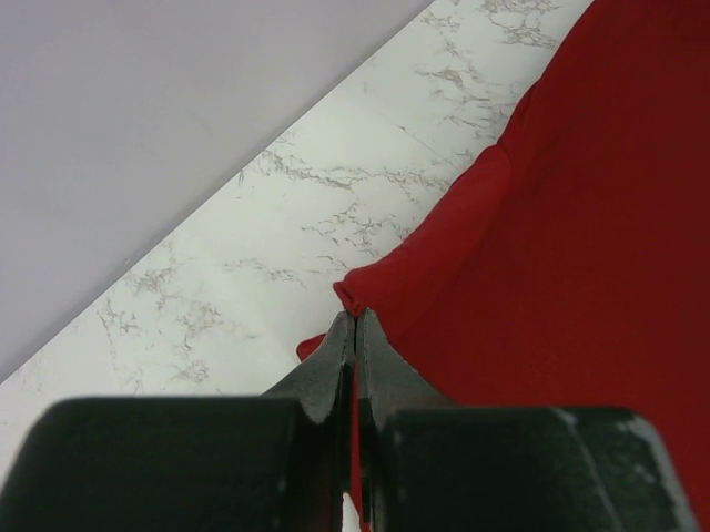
depth of the surface at (x=195, y=96)
Measure in cm. No need to be exact. Answer: Around 35cm.
the depth at the surface at (x=57, y=309)? Measure in cm. No need to be exact. Answer: Roughly 39cm from the viewpoint.
Estimate, in the real 3D scene, the distance from the surface at (x=347, y=172) to the surface at (x=84, y=103). Measure in cm. No need to be exact. Answer: ~21cm
